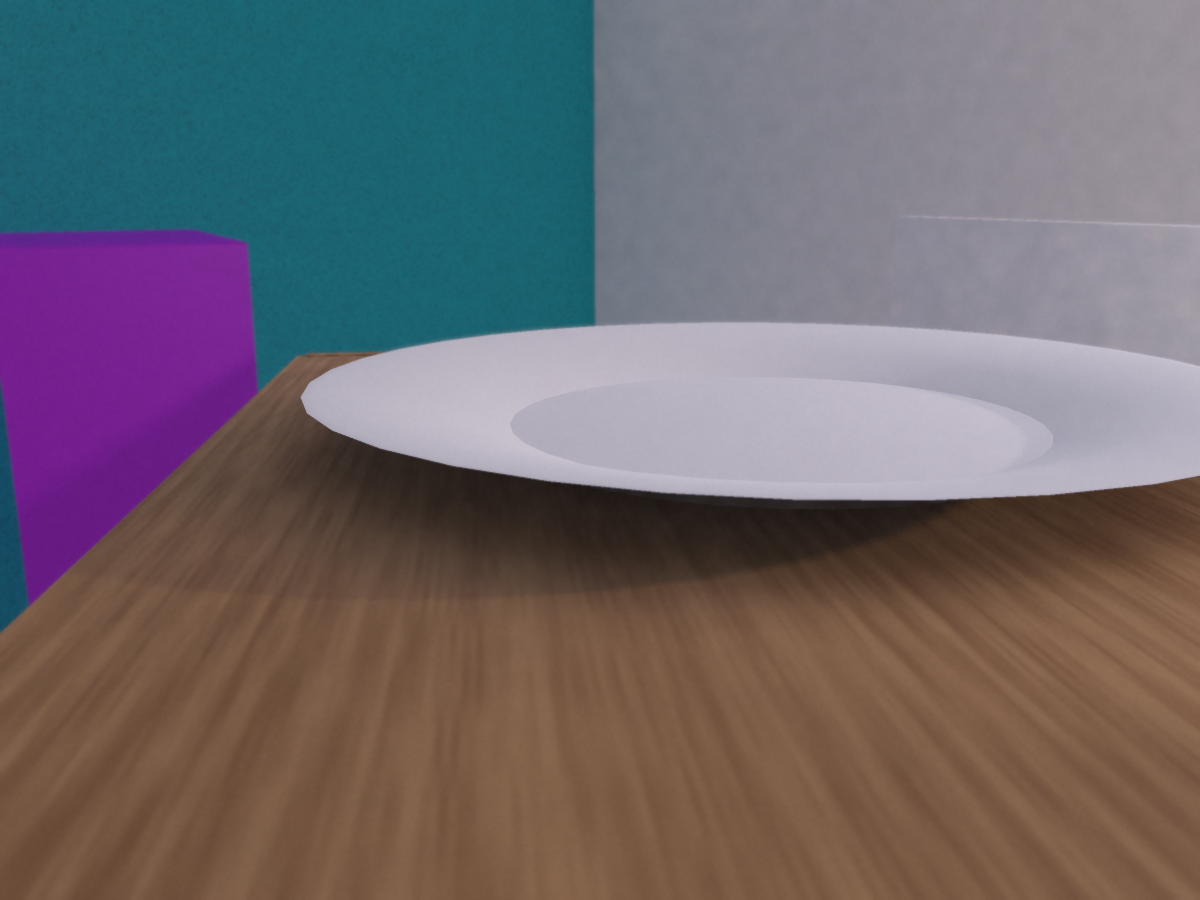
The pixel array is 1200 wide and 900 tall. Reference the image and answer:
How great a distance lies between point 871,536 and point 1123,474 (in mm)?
48

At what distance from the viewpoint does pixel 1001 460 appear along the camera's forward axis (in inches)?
10.61

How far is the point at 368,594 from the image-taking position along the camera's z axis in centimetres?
19.4

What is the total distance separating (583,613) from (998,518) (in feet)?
0.330

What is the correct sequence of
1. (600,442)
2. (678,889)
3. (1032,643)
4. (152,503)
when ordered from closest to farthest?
(678,889) → (1032,643) → (152,503) → (600,442)

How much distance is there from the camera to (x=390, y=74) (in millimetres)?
3488

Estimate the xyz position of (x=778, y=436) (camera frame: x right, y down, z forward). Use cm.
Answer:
(4.6, -0.4, 29.6)

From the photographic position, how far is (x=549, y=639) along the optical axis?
6.89 inches

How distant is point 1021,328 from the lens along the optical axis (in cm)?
103.9

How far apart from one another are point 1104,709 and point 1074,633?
0.089ft

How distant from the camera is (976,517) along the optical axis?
0.238 metres

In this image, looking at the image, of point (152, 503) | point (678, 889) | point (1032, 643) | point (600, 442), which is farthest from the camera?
point (600, 442)

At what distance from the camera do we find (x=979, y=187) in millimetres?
3156

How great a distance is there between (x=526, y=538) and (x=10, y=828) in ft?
0.377

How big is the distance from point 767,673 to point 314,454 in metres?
0.168

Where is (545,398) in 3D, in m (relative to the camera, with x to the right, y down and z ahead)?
(-0.017, -0.016, 0.349)

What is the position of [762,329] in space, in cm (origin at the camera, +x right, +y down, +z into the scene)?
(6.1, -4.5, 42.7)

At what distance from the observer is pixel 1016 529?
230mm

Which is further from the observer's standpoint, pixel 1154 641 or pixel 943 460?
pixel 943 460

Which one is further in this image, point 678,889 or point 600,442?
point 600,442

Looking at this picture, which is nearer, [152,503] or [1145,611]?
[1145,611]

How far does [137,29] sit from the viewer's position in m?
2.932

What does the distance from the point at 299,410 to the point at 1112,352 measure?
0.254 m
